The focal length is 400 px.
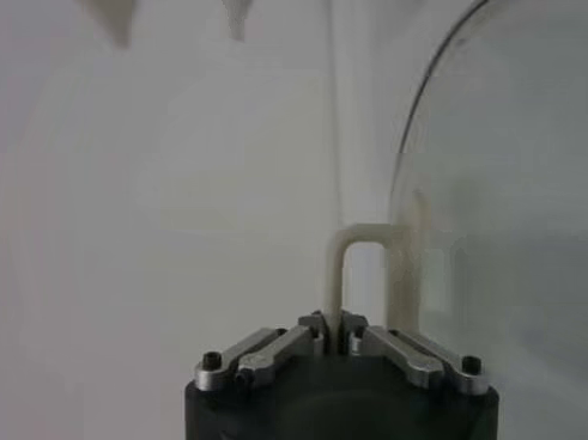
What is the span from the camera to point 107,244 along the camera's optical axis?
0.508 m

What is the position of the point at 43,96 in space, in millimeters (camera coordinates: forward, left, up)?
(501, 309, 153)

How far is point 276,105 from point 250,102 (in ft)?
0.109

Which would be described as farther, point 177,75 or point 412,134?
point 177,75

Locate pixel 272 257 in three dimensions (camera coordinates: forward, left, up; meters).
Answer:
(0.525, 0.028, -0.050)

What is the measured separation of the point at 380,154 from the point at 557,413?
24.3 centimetres

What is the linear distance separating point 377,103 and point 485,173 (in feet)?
0.568

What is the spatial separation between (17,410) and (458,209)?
0.563 m

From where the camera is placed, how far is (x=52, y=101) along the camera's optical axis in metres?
0.502

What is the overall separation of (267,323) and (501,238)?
14.87 inches

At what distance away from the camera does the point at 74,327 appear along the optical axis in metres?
0.503

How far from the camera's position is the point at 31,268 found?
1.638 feet

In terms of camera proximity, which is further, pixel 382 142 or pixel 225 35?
pixel 225 35

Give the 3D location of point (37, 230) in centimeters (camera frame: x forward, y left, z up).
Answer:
(50.0, 31.6, -1.3)

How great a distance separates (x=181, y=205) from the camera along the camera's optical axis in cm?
51.6

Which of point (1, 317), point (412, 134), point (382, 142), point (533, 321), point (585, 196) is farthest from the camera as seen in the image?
point (1, 317)

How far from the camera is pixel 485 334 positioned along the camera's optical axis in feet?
0.703

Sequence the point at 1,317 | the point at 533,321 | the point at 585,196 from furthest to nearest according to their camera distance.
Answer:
the point at 1,317 > the point at 533,321 > the point at 585,196

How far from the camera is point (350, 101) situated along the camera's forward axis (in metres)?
0.434

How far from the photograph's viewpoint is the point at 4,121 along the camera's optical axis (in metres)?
0.497

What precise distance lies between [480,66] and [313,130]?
0.337 meters

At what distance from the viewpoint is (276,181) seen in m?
0.526

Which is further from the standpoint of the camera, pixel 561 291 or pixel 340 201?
pixel 340 201
